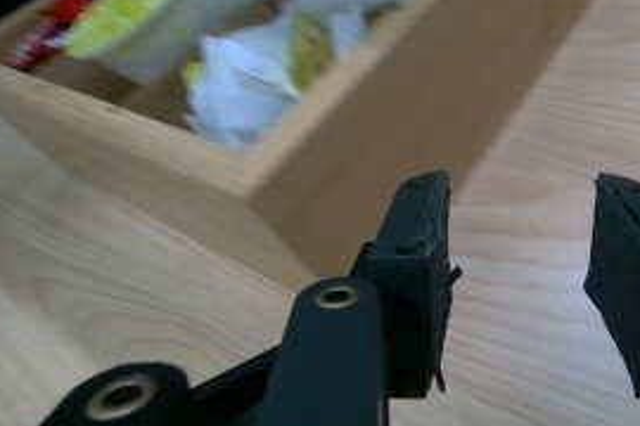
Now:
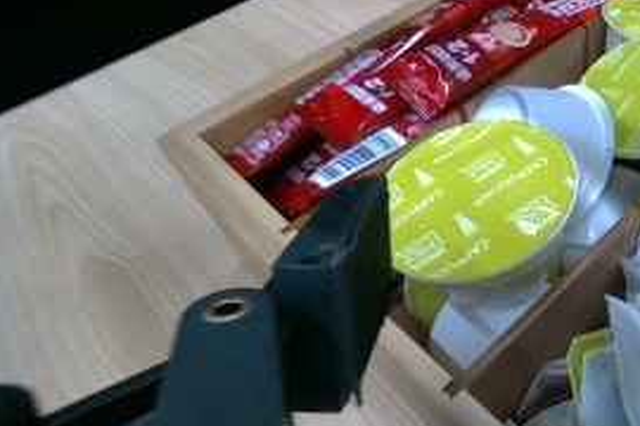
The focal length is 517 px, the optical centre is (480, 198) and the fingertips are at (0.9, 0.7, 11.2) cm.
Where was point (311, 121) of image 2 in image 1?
[55, 16]
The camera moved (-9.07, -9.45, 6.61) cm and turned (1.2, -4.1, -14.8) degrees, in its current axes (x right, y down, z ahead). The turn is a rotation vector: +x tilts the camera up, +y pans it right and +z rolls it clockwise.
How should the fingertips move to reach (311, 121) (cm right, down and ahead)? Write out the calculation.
Same point in image 1: (55, 16)
Lens distortion: small
Without the rotation = (55, 16) rotated by (-1.2, 4.1, 14.8) degrees = (171, -55)
Parallax in y = -55 - 121 = -176 px
Pixels from centre = -55 - 198 = -253 px
Depth = (focal length · move down - pixels from centre · move ahead) / parallax = (517 · (-9.45) - (-253) · 6.61) / (-176) = (-4885.65 - (-1672.33)) / (-176) = -3213.32 / (-176) = 18.3 cm
Right of the camera = (x - centre x) · depth / focal length = (311 - 480) · 18.3 / 517 = -6.0 cm
Down from the camera = (y - centre y) · depth / focal length = (121 - 198) · 18.3 / 517 = -2.7 cm
From the fingertips = (right, down, depth) - fingertips = (-6.0, -2.7, 18.3) - (0.9, 0.7, 11.2) = (-6.9, -3.4, 7.1) cm
Between the fingers? no
